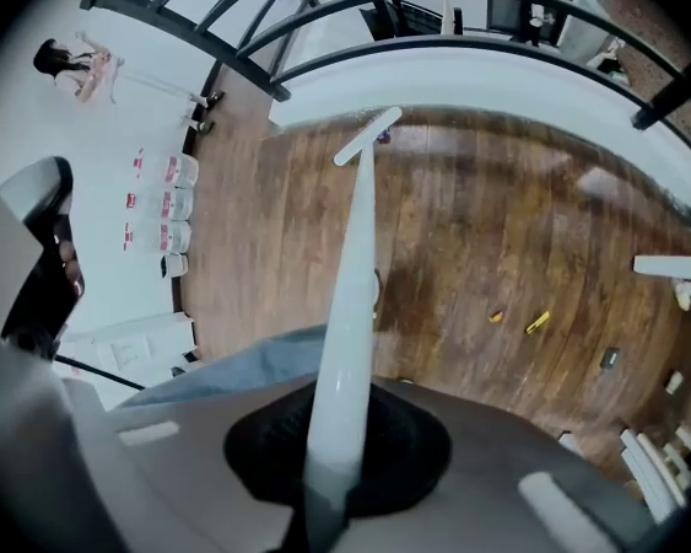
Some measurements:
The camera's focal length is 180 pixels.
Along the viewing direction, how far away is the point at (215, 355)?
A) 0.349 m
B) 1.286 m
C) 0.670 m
B) 1.286 m

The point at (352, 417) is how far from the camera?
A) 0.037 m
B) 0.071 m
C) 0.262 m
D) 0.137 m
B) 0.071 m

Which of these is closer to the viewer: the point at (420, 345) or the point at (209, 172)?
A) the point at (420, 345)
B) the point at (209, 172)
A) the point at (420, 345)

